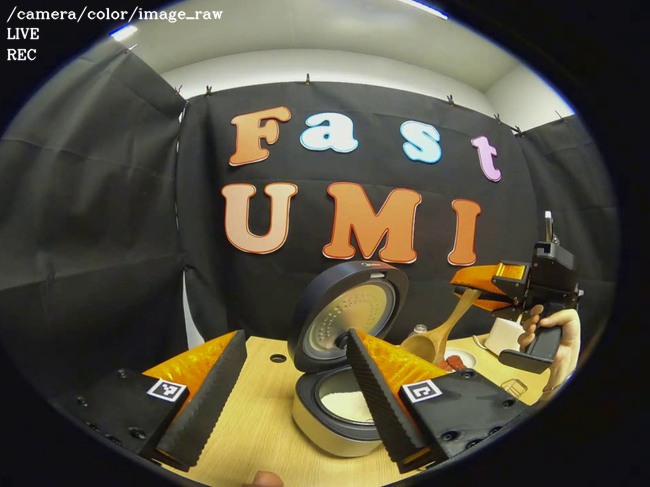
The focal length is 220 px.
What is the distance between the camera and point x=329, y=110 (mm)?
763 mm

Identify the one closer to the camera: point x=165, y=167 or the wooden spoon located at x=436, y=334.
the wooden spoon located at x=436, y=334

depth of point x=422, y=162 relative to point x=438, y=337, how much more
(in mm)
513 mm

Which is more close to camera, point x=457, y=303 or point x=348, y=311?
point x=348, y=311

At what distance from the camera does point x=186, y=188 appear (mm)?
784 mm

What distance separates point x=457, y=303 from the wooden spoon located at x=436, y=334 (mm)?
685 mm

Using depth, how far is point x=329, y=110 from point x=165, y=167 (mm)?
758 mm

